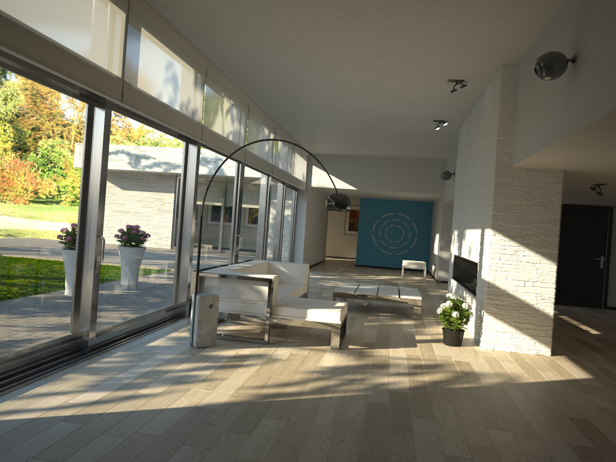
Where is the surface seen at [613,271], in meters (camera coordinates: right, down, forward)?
(5.80, 0.89, 10.13)

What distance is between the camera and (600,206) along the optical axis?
10.2 meters

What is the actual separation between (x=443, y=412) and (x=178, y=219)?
12.5 feet

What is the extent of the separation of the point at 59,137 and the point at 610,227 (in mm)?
9781

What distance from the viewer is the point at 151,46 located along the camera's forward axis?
16.1 feet

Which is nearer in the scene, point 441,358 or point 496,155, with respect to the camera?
point 441,358

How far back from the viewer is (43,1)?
3405 millimetres

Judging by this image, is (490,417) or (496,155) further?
(496,155)

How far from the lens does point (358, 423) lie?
3.26 m

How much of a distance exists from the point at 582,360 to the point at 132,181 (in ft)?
16.0

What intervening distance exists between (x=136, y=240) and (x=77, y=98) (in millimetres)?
1520

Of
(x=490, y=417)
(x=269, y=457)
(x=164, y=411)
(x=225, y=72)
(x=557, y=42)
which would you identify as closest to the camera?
(x=269, y=457)

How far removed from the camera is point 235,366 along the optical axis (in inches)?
170

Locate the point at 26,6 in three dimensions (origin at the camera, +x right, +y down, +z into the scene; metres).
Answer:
(-1.72, -1.33, 3.26)

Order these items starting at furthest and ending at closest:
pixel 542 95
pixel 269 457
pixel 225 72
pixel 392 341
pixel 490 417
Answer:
1. pixel 225 72
2. pixel 392 341
3. pixel 542 95
4. pixel 490 417
5. pixel 269 457

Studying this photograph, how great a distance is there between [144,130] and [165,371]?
2.40 m

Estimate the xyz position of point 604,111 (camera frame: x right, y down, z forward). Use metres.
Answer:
(1.75, -0.67, 3.16)

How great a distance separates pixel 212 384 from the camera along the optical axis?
3.81 metres

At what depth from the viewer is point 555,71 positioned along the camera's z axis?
371cm

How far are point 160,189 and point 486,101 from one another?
4024 mm

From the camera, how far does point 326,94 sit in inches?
296

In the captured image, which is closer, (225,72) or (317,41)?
(317,41)

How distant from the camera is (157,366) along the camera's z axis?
417cm
